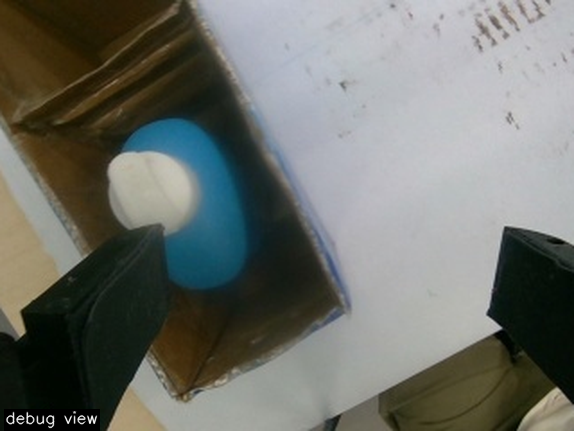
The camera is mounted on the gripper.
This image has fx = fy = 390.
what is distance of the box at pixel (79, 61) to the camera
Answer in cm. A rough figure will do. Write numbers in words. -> twenty-eight centimetres
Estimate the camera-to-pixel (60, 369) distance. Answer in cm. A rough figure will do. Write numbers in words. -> six centimetres
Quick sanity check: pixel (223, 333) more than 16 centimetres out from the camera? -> yes
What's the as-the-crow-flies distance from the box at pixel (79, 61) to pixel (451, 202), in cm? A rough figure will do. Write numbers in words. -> thirty-two centimetres
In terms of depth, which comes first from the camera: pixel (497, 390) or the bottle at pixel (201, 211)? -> the bottle at pixel (201, 211)
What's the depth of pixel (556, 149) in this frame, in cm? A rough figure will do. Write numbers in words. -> thirty-three centimetres
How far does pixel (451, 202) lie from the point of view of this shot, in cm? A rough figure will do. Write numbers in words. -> thirty-four centimetres
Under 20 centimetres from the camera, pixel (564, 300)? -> yes
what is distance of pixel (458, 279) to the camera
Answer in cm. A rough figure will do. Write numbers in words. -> thirty-four centimetres
